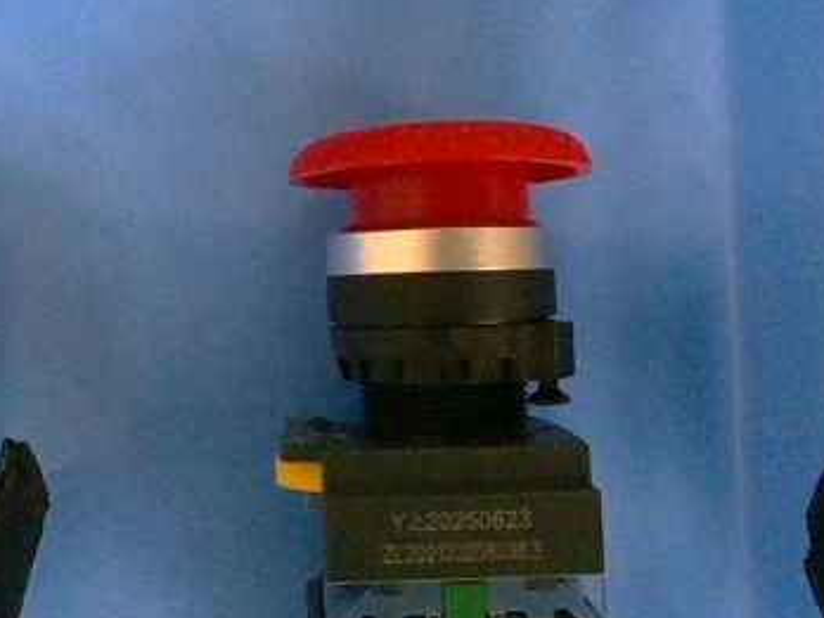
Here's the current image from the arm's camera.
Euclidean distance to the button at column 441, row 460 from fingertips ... 0.007 meters
